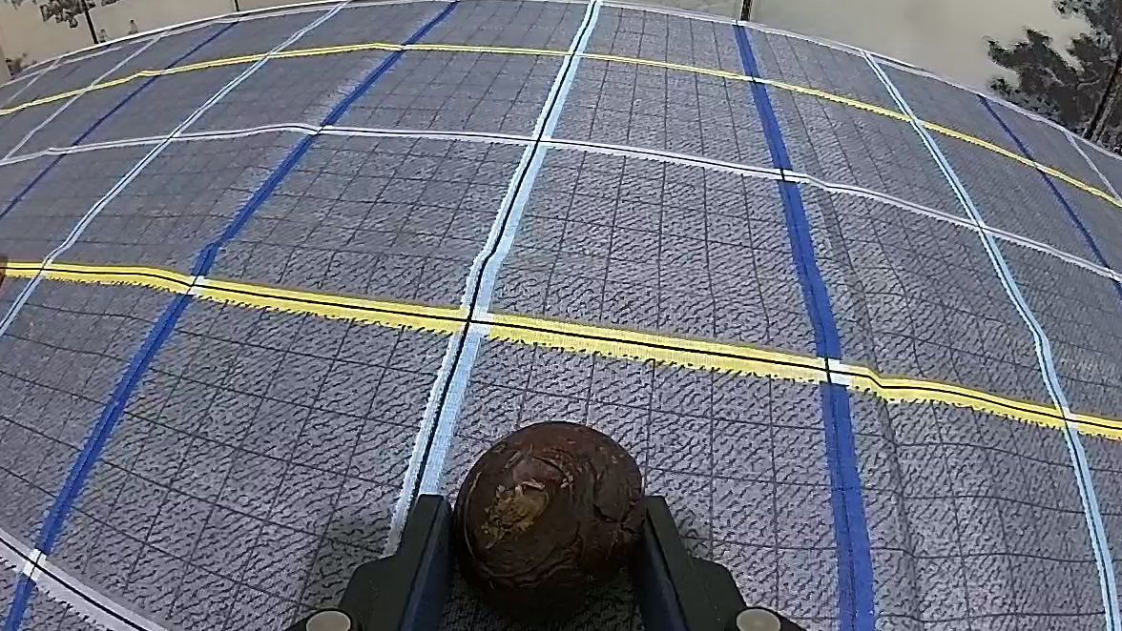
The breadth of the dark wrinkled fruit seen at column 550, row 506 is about 3.7 cm.
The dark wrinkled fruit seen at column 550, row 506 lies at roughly 10.0 cm from the camera.
